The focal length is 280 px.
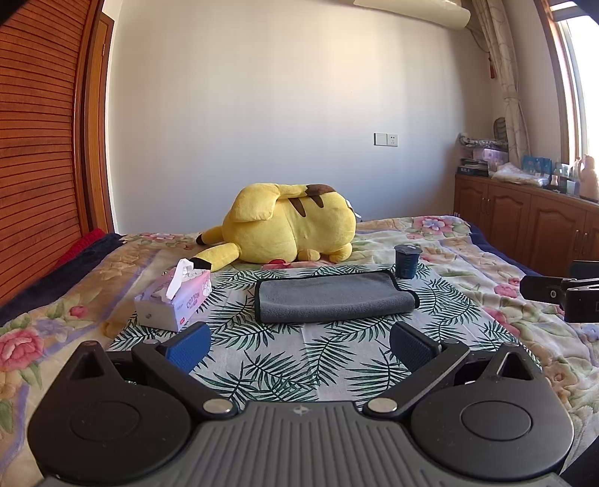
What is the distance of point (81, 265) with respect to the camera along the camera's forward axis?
1.948 feet

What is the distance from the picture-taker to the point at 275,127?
5.180ft

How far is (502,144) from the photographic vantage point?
4.728ft

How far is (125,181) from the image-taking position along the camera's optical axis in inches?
62.02

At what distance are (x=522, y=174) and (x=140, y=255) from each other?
74.20 inches

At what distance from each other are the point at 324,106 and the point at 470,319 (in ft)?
5.11

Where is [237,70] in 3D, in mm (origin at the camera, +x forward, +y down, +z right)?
(1422, -1184, -406)

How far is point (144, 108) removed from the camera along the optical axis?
4.667 feet

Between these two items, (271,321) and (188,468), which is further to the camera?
(271,321)

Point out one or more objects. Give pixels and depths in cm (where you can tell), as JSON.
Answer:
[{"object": "slatted wooden door", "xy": [37, 150]}, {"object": "yellow plush toy", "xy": [288, 229], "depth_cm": 75.0}, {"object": "grey towel", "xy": [333, 298], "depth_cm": 51.2}, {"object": "leaf-print cloth", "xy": [300, 360], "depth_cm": 36.1}, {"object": "dark blue cup", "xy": [407, 260], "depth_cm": 59.7}, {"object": "tissue box", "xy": [174, 300], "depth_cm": 40.9}]

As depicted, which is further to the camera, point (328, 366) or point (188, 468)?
point (328, 366)

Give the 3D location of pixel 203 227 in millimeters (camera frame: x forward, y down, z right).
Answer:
(1757, -212, -655)

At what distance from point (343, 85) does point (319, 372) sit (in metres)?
1.74

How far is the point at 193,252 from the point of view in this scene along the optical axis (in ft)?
2.73

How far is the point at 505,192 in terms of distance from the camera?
4.162ft

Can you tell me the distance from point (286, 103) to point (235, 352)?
62.81 inches

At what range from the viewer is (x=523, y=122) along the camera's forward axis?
1.23 metres

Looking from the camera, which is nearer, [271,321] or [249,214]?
[271,321]
